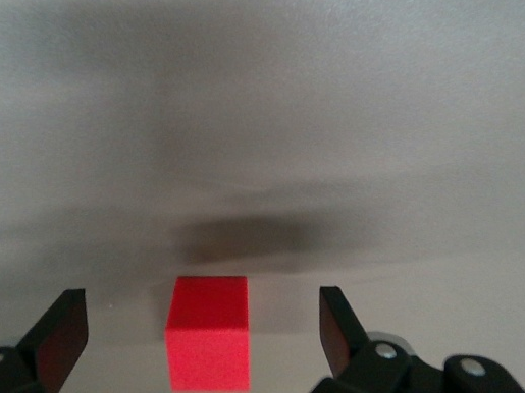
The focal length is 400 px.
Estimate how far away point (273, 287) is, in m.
0.20
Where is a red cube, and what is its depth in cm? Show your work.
Location: (207, 336)
Edges: (164, 333), (249, 333)
Span in pixels = 249 - 164 = 85 px
True span ~ 3.6 cm
Distance from the camera = focal length * true span / span in pixels = 400 * 3.6 / 85 = 16.9 cm
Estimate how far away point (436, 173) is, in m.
0.17
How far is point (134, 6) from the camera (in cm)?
14.8
